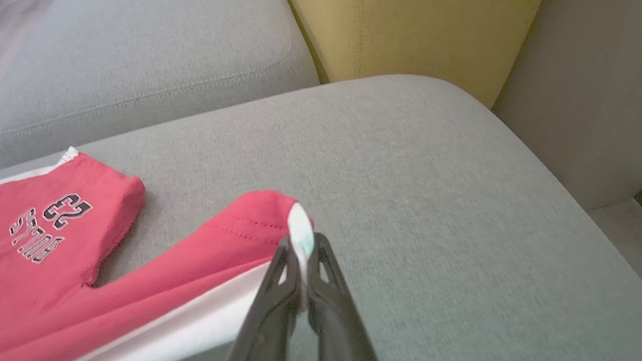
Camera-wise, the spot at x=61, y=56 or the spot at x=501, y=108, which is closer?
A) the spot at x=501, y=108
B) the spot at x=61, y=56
B
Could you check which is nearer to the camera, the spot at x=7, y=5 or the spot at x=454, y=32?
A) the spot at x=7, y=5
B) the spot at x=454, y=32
B
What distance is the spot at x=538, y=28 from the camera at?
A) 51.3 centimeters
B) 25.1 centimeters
A
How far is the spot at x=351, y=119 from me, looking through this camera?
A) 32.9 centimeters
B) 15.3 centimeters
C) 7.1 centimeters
A
